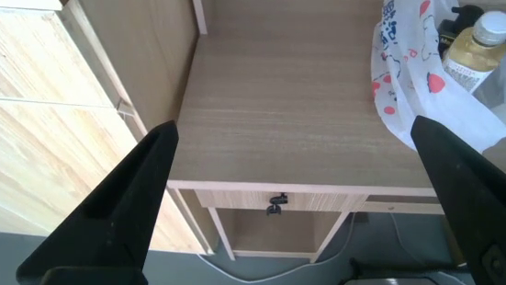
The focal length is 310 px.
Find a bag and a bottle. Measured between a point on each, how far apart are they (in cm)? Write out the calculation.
Bag: pixel (415, 88), depth: about 44.0 cm
Bottle: pixel (472, 58), depth: about 41.7 cm
Gap in the image plane: about 7.9 cm
Depth gap = 44.0 - 41.7 = 2.3 cm
Distance = sqrt(gap in the image plane^2 + depth gap^2) = sqrt(7.9^2 + 2.3^2) = 8.2 cm
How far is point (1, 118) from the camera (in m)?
0.41
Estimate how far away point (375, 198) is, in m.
0.52
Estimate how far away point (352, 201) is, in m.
0.53
